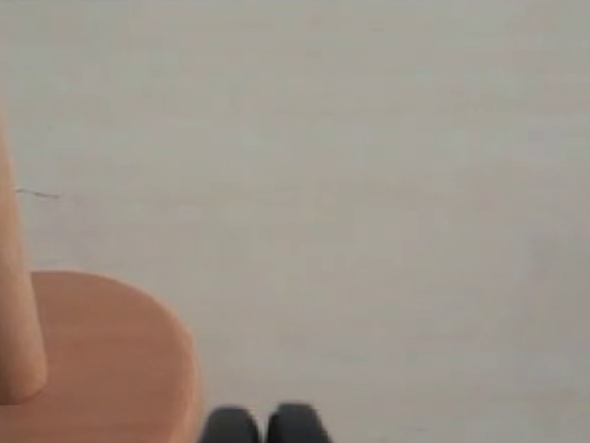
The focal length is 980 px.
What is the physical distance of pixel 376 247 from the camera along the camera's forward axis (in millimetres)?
430

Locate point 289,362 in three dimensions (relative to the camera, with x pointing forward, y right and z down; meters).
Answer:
(0.370, -0.002, 0.053)

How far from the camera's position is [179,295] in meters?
0.403

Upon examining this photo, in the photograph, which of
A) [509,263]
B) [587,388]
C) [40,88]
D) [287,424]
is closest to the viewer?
[287,424]

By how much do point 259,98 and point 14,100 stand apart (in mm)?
137

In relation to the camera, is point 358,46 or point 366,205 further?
point 358,46

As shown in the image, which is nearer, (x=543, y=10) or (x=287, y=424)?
(x=287, y=424)

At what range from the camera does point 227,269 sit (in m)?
0.417

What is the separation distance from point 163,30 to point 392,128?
0.183 meters

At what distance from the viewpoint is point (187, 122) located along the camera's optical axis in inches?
20.51

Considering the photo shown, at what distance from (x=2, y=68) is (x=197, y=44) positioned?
11.7 cm

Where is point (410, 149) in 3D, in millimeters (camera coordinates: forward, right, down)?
(497, 58, -36)

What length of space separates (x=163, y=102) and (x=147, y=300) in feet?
0.654

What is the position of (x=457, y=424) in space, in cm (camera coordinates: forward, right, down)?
(34.4, 5.7, 7.1)

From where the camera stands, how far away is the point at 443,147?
49.8cm

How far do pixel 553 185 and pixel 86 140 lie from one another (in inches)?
9.27

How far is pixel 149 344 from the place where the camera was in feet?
1.135

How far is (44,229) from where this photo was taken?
44.3cm

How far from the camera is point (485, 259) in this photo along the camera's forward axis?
421mm

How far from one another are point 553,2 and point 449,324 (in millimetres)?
338

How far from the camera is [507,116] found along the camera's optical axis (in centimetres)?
52.5

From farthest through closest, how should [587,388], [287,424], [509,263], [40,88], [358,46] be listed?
[358,46]
[40,88]
[509,263]
[587,388]
[287,424]

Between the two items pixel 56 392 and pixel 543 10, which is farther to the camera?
pixel 543 10
